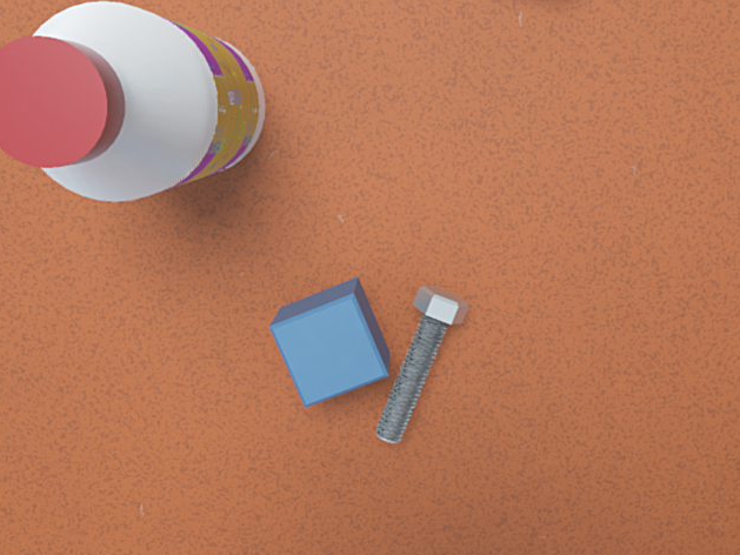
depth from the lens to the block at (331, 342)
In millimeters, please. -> ~321 mm
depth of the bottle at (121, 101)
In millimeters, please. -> ~205 mm
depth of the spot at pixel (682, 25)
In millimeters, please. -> ~327 mm
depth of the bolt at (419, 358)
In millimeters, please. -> ~343 mm
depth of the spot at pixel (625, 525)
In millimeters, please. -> ~369 mm
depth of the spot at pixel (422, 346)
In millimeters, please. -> ~342 mm
